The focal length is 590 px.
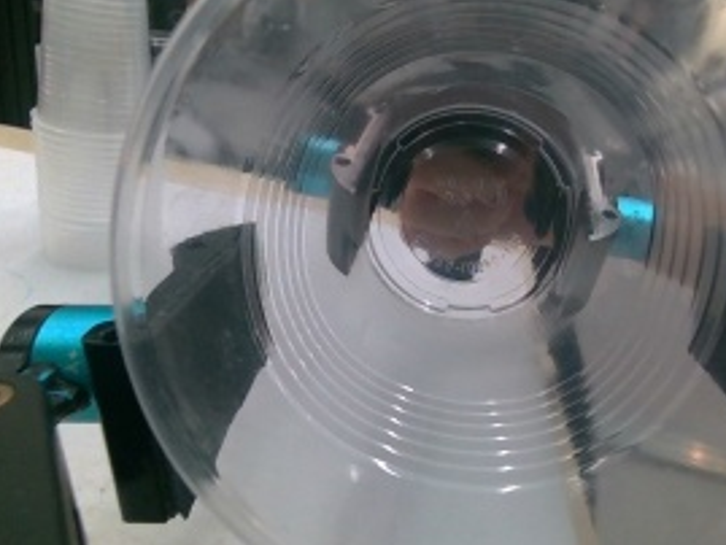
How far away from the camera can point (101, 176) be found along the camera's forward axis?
1.195ft

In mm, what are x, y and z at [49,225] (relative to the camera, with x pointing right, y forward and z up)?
(-192, 383, 30)

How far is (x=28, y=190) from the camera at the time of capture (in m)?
0.49

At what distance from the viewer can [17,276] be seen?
1.239ft

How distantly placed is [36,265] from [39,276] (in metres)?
0.02

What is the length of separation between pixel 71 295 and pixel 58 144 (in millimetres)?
89

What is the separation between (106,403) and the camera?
81mm

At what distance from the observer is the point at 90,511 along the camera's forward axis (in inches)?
9.29

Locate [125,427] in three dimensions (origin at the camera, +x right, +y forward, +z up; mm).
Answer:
(-31, 82, -21)

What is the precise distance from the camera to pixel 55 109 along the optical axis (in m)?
0.35

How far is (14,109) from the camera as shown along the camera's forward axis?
121.8cm

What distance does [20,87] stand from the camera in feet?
3.97

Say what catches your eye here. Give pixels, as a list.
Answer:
- cup [489, 497]
